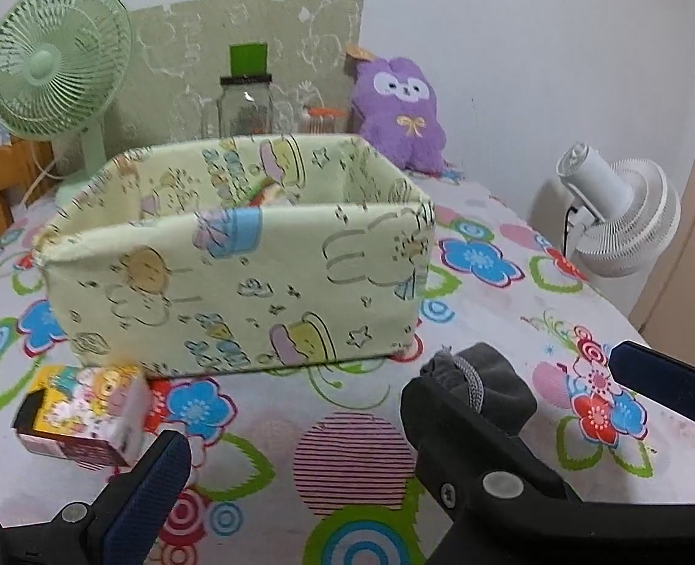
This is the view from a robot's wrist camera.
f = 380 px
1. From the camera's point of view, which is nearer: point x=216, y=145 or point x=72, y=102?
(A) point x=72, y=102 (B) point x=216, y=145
(B) point x=216, y=145
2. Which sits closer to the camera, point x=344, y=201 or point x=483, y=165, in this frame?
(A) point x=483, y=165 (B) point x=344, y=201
(B) point x=344, y=201
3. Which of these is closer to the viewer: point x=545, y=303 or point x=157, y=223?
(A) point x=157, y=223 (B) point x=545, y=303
(A) point x=157, y=223
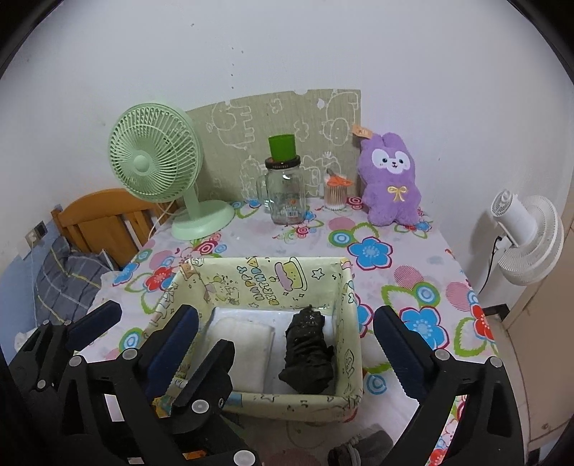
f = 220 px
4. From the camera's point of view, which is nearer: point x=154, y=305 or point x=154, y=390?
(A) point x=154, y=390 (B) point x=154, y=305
(A) point x=154, y=390
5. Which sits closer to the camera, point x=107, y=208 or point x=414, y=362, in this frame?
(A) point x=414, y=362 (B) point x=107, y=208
(A) point x=414, y=362
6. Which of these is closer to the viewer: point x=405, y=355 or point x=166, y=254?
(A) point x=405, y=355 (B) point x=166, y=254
(A) point x=405, y=355
